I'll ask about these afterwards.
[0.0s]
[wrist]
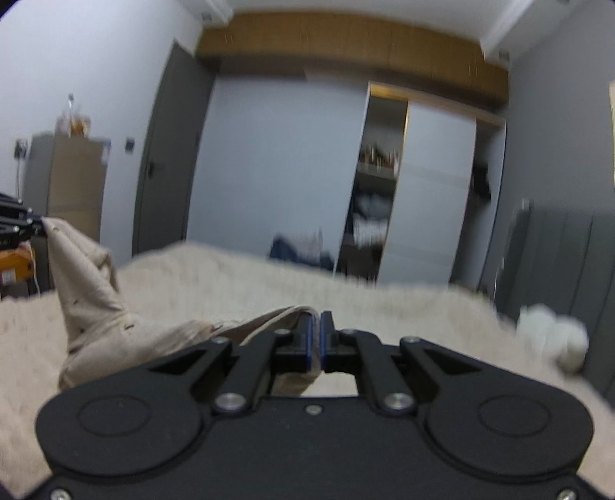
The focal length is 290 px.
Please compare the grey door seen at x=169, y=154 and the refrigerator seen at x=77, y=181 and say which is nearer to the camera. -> The refrigerator.
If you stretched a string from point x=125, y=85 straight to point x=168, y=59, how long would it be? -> 0.56 m.
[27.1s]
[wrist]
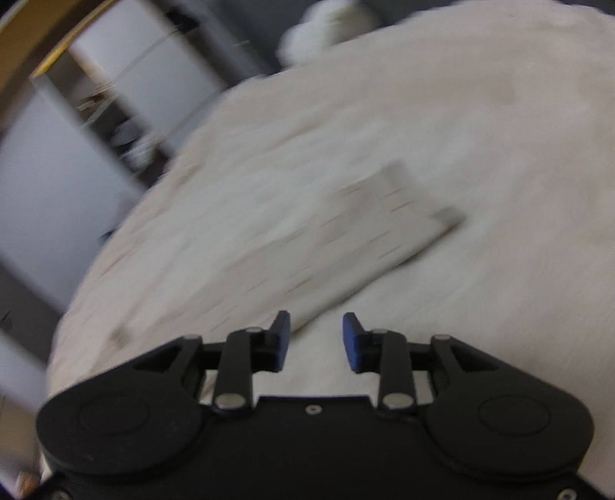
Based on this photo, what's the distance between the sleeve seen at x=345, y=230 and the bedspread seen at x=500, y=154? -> 0.16 m.
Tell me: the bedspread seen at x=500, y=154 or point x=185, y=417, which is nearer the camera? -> Point x=185, y=417.
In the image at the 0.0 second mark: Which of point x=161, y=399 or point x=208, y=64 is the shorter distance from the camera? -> Point x=161, y=399.
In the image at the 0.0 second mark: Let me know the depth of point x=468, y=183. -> 1.98 m.
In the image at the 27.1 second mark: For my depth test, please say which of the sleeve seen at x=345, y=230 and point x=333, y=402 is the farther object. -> The sleeve seen at x=345, y=230.
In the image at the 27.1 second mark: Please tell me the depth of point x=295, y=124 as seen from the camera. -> 0.47 m.
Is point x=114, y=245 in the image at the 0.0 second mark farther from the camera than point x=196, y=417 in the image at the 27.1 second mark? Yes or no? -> Yes.
